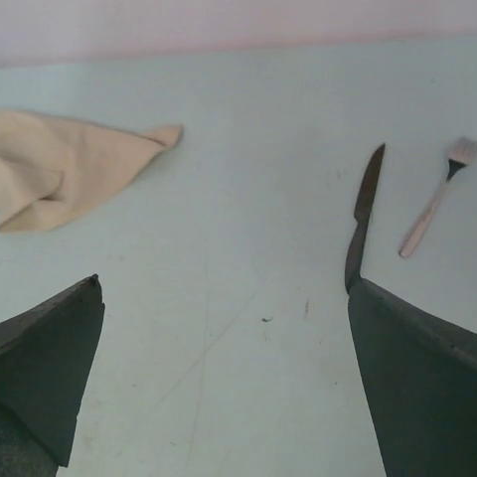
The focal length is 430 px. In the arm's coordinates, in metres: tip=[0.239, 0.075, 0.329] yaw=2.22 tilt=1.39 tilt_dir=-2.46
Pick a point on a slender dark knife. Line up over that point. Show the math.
Slender dark knife: pixel (373, 169)
Going straight down, the gripper lands at: (287, 407)
Gap right in the image ≈ 0.127 m
Gap up in the image ≈ 0.280 m
Image right, in the arm's axes = (cos(yaw), sin(yaw)) = (cos(2.22), sin(2.22)) = (-0.605, 0.797)
Image up, in the arm's axes = (-sin(yaw), cos(yaw)) = (-0.797, -0.605)
Move = gap right × image right + gap up × image up = 0.127 × (-0.605, 0.797) + 0.280 × (-0.797, -0.605) = (-0.300, -0.068) m
Goal = tip + move = (0.239, 0.075) + (-0.300, -0.068) = (-0.061, 0.007) m
Distance to move = √((-0.300)² + (-0.068)²) = 0.308 m
Lined up before moving (within 0.02 m)? 0.308 ≥ 0.02, so no
